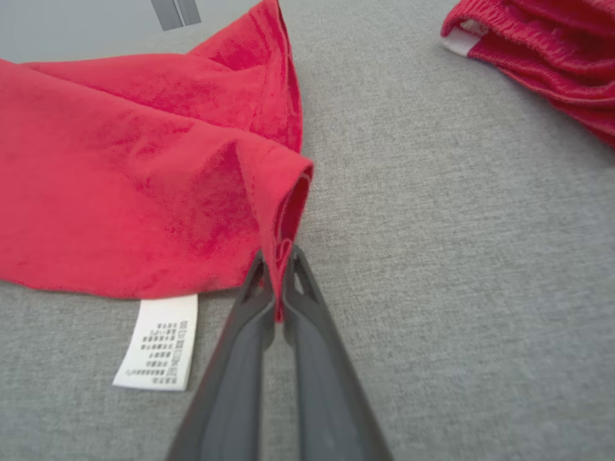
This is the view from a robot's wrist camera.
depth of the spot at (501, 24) 0.167 m.
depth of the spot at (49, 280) 0.120 m.
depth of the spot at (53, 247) 0.127 m.
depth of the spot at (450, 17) 0.181 m.
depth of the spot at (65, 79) 0.172 m.
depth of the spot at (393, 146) 0.152 m.
